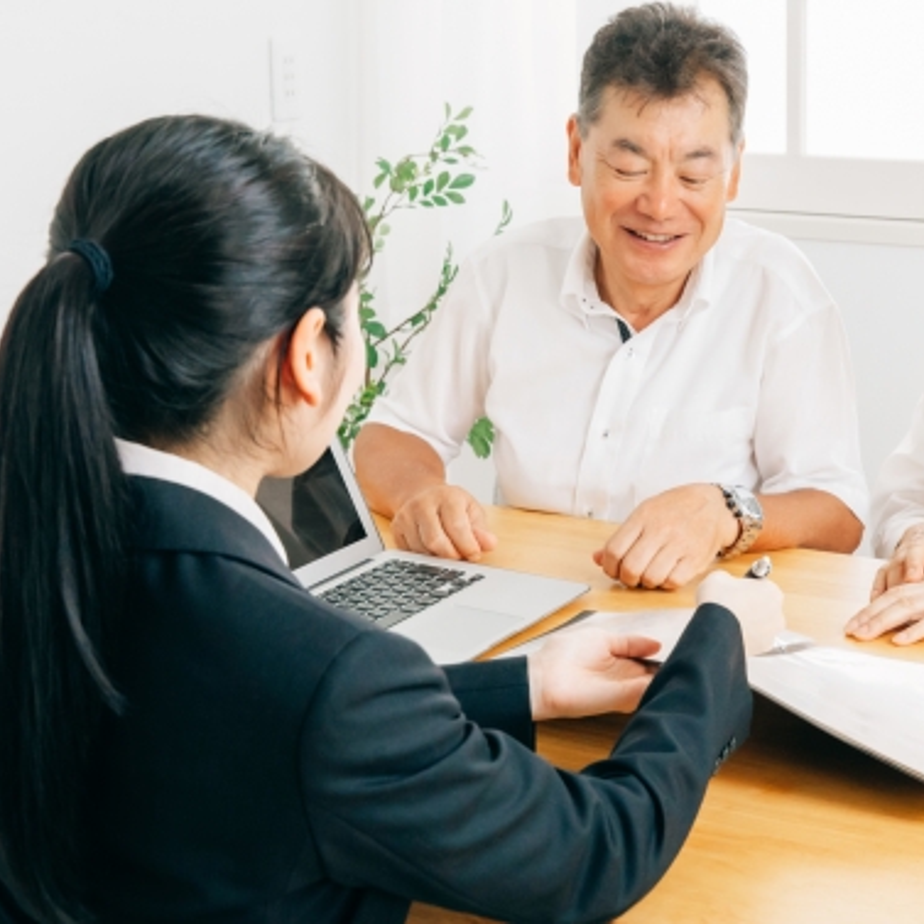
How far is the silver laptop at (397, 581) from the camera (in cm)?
173.5
